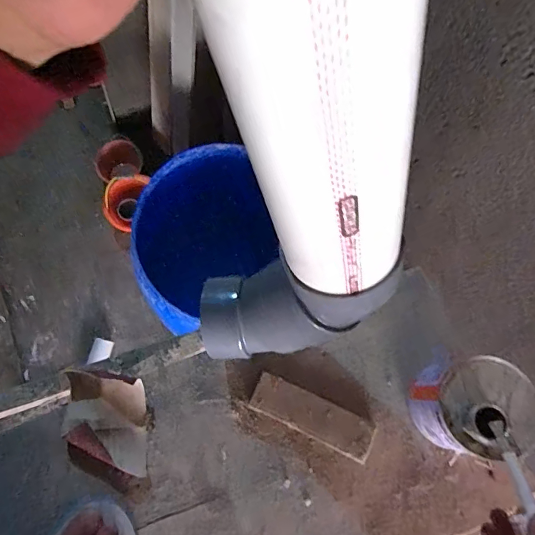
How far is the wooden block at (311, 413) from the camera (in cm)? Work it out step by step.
Opposite edges: (254, 389), (371, 447)
True size ≈ 15.4 cm
Apparent size = √((371 - 254)² + (447 - 389)²) = 131 px
Focal length ≈ 440 px
Depth = focal length · true size / apparent size = 440 · 15.4 / 131 = 51.7 cm
